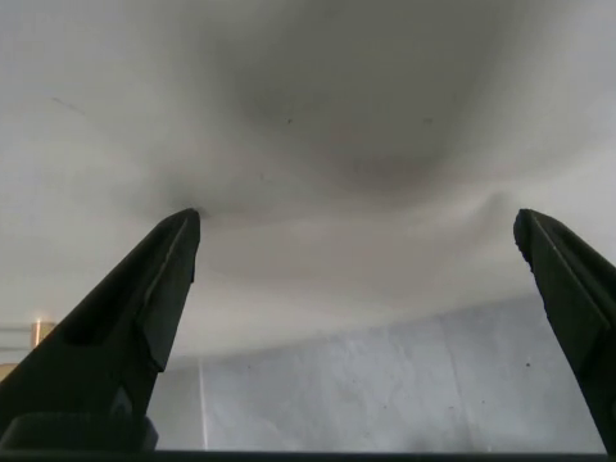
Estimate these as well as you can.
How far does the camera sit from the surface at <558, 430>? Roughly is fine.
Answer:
approximately 56 cm
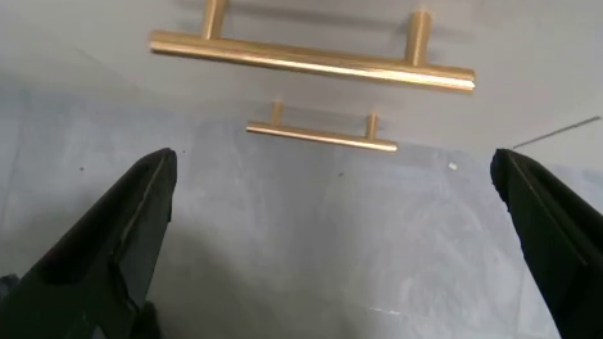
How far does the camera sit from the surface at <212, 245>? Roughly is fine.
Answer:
approximately 59 cm
